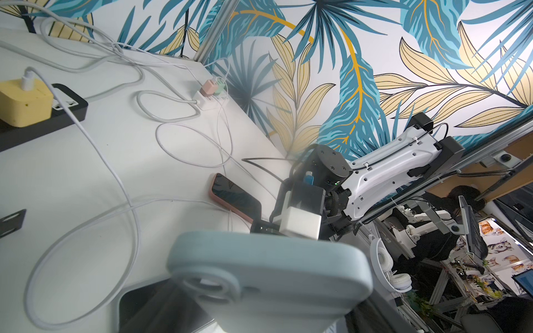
At full length, the phone at (226, 193) measures close to fifteen centimetres.
From the viewpoint of this photo, the phone at (226, 193) is forty-four centimetres away.
